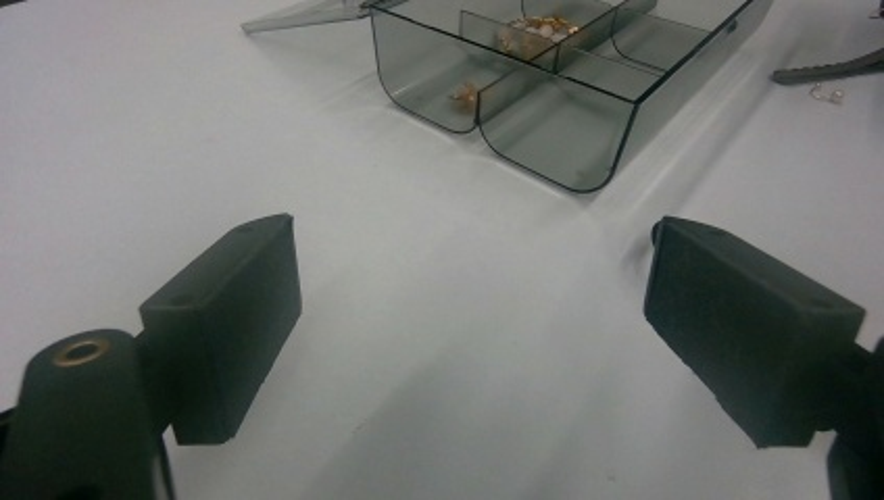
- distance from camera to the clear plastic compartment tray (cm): 15.1
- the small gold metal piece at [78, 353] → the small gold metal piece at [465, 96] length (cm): 15.5
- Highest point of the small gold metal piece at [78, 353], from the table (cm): 5.7
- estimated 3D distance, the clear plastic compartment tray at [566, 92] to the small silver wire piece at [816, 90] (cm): 17.7
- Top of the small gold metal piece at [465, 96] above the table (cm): 2.8
